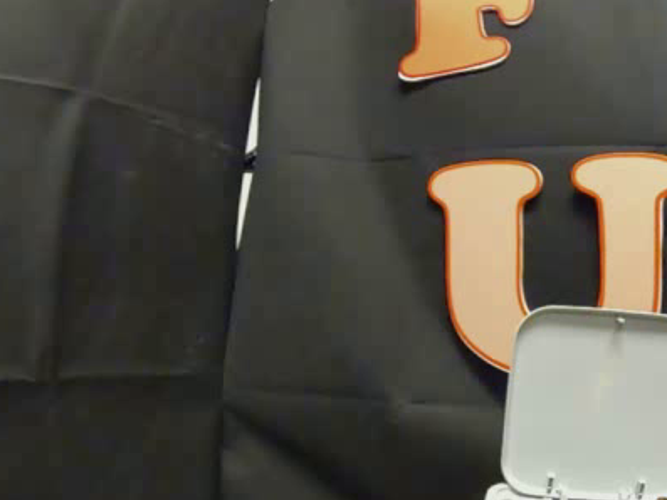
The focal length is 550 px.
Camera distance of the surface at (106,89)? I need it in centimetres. 66.9 centimetres
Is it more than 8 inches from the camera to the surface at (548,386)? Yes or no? yes
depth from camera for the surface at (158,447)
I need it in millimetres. 684 millimetres
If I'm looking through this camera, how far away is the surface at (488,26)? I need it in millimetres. 768 millimetres
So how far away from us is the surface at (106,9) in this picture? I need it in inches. 26.0 inches
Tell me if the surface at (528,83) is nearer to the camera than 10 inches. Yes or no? no
